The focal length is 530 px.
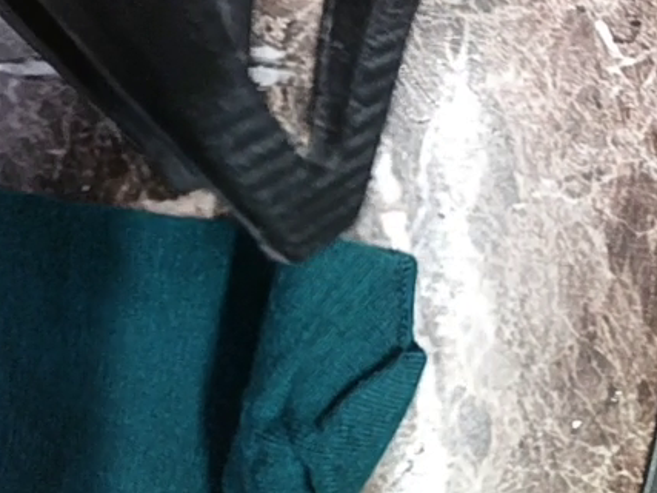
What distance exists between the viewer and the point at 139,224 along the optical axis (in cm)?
10.3

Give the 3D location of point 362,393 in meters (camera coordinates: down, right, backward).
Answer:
(0.025, 0.006, -0.087)

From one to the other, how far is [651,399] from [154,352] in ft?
0.408

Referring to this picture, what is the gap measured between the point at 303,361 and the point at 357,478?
0.075ft

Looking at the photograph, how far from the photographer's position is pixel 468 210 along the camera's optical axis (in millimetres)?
115

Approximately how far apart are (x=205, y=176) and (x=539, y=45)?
0.098 metres

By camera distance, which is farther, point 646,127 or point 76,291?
point 646,127

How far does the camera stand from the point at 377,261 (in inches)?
3.77

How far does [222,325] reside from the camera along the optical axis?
0.102 m

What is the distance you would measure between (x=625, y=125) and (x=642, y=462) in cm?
9.0

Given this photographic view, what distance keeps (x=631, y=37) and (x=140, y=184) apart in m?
0.134

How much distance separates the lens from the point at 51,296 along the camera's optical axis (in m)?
0.099

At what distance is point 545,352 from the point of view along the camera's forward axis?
0.380ft

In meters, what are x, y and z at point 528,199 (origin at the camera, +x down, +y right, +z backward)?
(-0.011, 0.047, -0.117)

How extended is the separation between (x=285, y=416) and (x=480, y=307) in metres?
0.054

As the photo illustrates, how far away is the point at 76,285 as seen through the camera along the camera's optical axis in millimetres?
100

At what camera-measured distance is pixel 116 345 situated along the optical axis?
100 mm

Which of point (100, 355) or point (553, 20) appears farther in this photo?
point (553, 20)

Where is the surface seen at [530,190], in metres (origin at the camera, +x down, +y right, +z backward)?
(-0.013, 0.047, -0.117)

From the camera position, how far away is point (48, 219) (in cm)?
10.0

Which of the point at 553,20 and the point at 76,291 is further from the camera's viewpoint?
the point at 553,20
